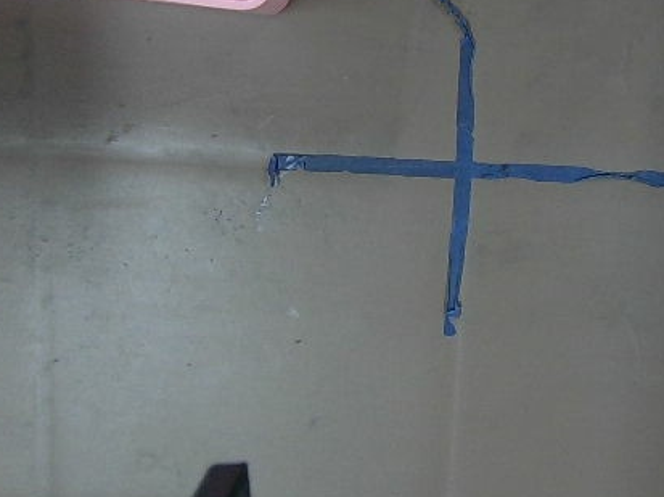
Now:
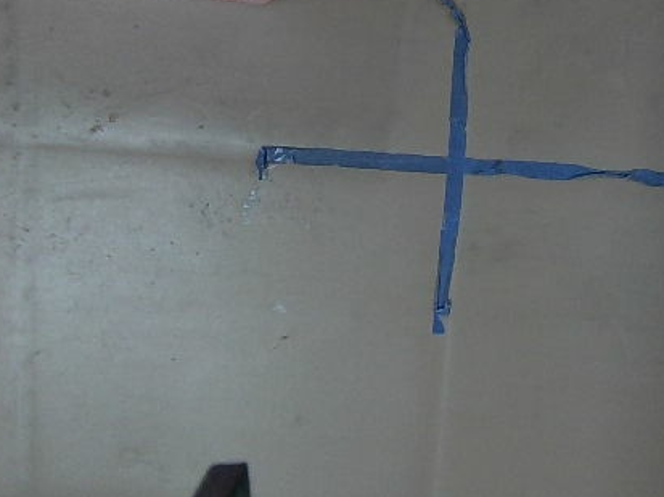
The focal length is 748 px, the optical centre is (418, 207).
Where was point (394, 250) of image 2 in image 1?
[404, 253]
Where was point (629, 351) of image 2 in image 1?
[637, 350]
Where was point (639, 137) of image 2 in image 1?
[643, 139]
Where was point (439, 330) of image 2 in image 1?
[450, 332]
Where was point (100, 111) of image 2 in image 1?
[115, 122]
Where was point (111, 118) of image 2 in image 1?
[125, 128]
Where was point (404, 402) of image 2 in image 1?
[416, 404]
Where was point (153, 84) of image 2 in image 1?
[166, 95]
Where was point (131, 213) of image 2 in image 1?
[146, 221]
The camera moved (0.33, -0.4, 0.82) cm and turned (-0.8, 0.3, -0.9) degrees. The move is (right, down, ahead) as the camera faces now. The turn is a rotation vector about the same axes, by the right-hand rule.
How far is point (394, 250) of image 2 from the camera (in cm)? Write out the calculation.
Match in image 1: (404, 253)
Lens distortion: small
Without the rotation = (404, 253) rotated by (0.8, -0.3, 0.9) degrees = (399, 242)
Shift in y = 242 - 250 = -8 px, too small to triangulate
Depth ≈ 44.3 cm
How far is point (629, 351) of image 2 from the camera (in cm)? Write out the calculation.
Match in image 1: (637, 350)
Lens distortion: small
Without the rotation = (637, 350) rotated by (0.8, -0.3, 0.9) degrees = (630, 342)
Shift in y = 342 - 351 = -9 px, too small to triangulate
Depth ≈ 45.7 cm
